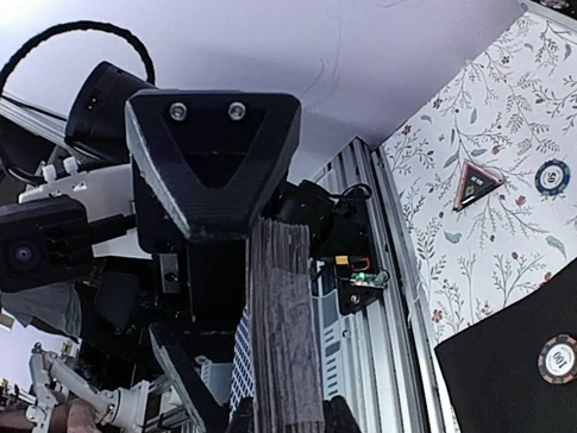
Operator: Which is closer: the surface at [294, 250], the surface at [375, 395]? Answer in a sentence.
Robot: Between the surface at [294, 250] and the surface at [375, 395], the one closer to the camera is the surface at [294, 250].
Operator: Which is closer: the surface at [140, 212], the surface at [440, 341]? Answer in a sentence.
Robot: Between the surface at [140, 212] and the surface at [440, 341], the one closer to the camera is the surface at [140, 212].
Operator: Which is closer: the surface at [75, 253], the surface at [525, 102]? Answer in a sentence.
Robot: Between the surface at [75, 253] and the surface at [525, 102], the one closer to the camera is the surface at [75, 253].
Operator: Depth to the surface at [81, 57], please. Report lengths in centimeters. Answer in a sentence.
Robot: The range from the camera to the surface at [81, 57] is 56.8 cm.
